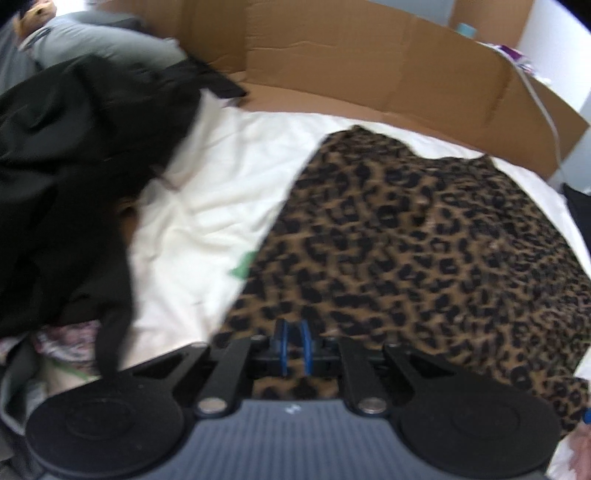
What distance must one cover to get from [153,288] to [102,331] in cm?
6.4

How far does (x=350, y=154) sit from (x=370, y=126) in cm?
15.0

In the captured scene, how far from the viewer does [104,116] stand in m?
0.169

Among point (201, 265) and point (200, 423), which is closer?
point (200, 423)

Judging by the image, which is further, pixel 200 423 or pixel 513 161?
pixel 513 161

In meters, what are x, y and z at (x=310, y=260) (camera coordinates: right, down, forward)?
(0.013, 0.003, 0.241)

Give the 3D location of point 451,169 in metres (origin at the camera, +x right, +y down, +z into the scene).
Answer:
(0.212, -0.119, 0.314)

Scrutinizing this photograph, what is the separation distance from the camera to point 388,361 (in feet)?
0.272

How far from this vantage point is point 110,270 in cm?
19.5

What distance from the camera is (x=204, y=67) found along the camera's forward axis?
383 millimetres

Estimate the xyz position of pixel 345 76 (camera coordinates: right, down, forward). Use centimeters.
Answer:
(9.0, -32.0, 40.3)

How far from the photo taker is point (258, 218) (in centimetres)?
26.5

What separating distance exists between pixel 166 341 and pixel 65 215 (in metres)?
0.135

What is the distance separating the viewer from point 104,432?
3.8cm

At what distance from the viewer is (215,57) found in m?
0.429

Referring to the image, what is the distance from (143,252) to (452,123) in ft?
1.803

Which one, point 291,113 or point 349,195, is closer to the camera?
point 349,195

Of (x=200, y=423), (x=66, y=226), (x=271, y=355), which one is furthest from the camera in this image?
(x=66, y=226)

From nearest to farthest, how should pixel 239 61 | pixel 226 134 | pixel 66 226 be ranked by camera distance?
pixel 66 226 < pixel 226 134 < pixel 239 61

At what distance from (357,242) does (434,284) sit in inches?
3.38

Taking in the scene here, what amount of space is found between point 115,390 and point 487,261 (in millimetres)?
328

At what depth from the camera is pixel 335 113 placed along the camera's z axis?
0.416 m

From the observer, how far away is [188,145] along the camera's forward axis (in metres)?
0.290
